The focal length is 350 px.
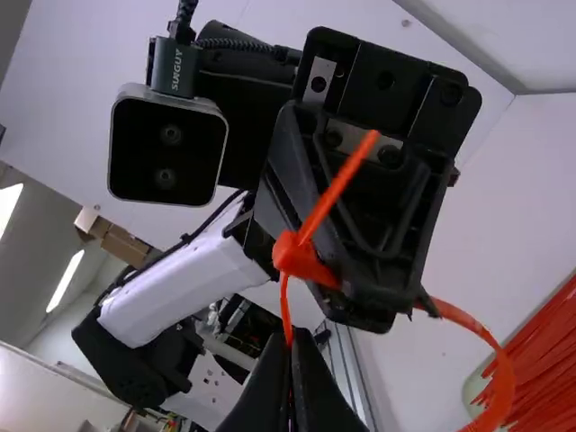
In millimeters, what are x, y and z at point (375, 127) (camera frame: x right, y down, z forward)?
(32, -35, 132)

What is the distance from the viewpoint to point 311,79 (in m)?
0.13

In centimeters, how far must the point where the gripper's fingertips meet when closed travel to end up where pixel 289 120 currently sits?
7.1

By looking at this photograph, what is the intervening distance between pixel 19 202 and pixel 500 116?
3495mm

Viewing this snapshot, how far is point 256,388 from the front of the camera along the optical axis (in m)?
0.06

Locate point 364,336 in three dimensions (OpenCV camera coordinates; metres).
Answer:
(0.175, 0.268, 0.816)

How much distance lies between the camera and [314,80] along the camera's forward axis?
136 millimetres

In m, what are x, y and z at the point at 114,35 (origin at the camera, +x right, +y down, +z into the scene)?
(-0.374, -0.397, 0.750)

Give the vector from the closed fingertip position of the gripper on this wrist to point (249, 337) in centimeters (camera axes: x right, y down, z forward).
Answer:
(-20.2, 56.6, 170.5)

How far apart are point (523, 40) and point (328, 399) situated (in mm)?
795

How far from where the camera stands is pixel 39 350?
12.659 feet

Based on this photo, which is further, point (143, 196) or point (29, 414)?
point (29, 414)

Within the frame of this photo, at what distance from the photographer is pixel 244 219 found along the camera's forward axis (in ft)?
0.82

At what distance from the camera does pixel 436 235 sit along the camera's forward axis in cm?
78.2

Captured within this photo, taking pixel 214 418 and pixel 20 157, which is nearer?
pixel 214 418

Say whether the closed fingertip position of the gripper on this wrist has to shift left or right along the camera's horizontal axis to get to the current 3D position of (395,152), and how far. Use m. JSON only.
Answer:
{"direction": "right", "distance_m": 0.037}

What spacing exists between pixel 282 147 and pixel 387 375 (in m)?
0.67

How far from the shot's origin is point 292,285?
0.94 meters

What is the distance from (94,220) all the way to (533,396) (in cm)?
302.1

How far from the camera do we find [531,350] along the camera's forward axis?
0.44m

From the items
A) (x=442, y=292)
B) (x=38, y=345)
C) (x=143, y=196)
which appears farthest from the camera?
(x=38, y=345)

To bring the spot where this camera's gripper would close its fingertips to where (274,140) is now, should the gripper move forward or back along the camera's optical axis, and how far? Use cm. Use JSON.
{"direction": "forward", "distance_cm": 3.1}

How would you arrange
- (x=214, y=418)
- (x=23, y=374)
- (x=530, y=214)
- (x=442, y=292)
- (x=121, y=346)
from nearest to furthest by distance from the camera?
(x=121, y=346) → (x=214, y=418) → (x=530, y=214) → (x=442, y=292) → (x=23, y=374)

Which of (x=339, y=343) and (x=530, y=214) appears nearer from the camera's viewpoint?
(x=530, y=214)

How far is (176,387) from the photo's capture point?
36.7 cm

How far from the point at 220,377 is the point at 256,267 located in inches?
8.83

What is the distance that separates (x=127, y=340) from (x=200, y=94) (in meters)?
0.28
